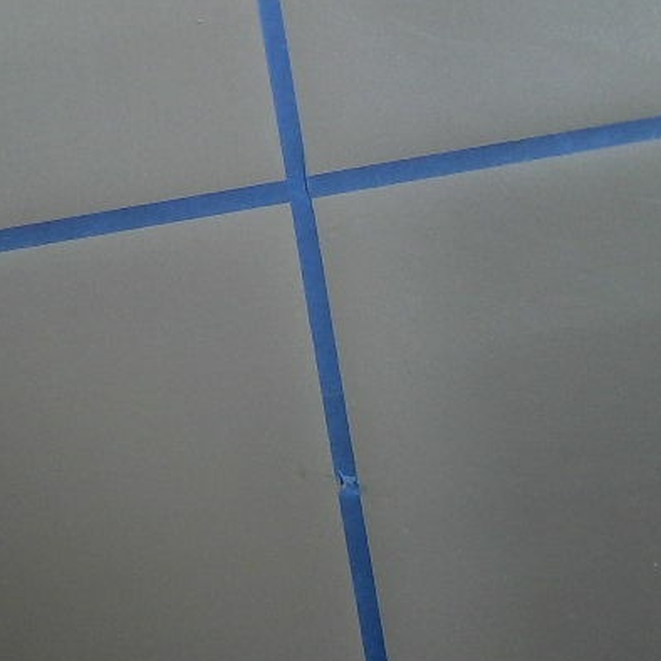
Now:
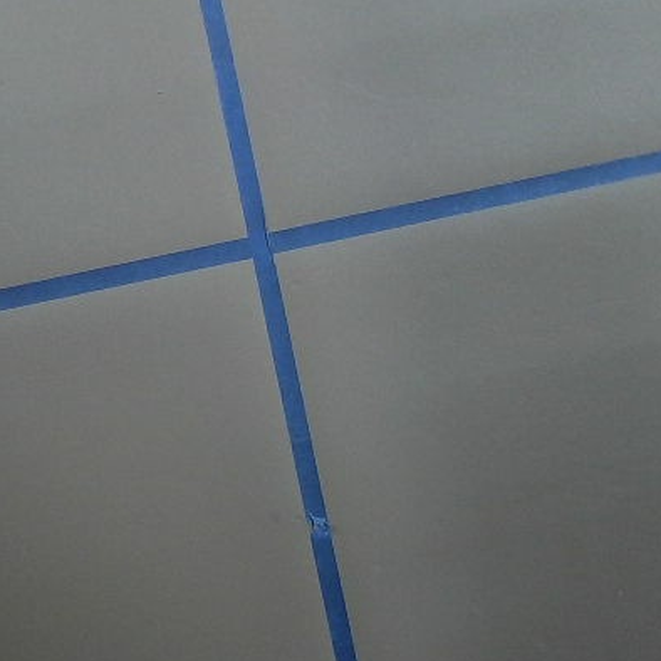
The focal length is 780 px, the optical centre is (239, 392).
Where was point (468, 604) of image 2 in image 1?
[499, 571]
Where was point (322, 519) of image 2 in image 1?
[352, 477]
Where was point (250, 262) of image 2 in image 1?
[287, 206]
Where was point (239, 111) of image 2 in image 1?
[281, 46]
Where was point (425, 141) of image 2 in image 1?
[476, 86]
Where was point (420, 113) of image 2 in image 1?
[472, 55]
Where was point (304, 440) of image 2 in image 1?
[336, 395]
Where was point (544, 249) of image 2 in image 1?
[595, 204]
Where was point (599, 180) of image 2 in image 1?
[655, 134]
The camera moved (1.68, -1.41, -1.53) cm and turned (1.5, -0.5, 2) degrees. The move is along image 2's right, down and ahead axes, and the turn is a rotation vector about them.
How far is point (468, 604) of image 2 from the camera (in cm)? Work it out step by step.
In image 1: (499, 571)
Lens distortion: small
With the camera's turn undone = (499, 571) rotated by (-1.5, 0.5, -2) degrees = (515, 584)
Disparity in x = 515 - 468 = 47 px
Pixels from centre = 515 - 239 = 276 px
Depth = (focal length * move right - pixels from centre * move ahead) / disparity = (780 * 1.68 - 276 * (-1.53)) / 47 = (1310.4 - (-422.28)) / 47 = 1732.68 / 47 = 36.9 cm
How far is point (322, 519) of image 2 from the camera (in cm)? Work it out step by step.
In image 1: (352, 477)
Lens distortion: small
With the camera's turn undone = (352, 477) rotated by (-1.5, 0.5, -2) degrees = (363, 494)
Disparity in x = 363 - 322 = 41 px
Pixels from centre = 363 - 239 = 124 px
Depth = (focal length * move right - pixels from centre * move ahead) / disparity = (780 * 1.68 - 124 * (-1.53)) / 41 = (1310.4 - (-189.72)) / 41 = 1500.12 / 41 = 36.6 cm
